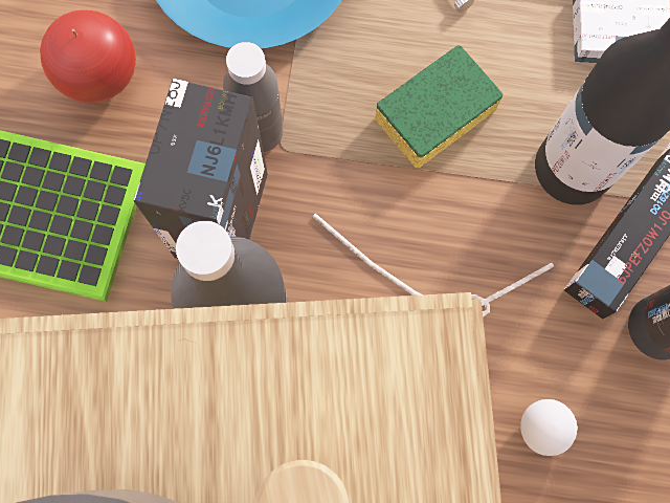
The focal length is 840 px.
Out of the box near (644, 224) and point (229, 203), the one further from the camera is the box near (644, 224).
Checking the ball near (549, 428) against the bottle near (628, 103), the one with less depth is the bottle.
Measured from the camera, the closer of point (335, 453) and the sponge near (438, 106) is point (335, 453).
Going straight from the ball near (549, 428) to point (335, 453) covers seventeen inches.
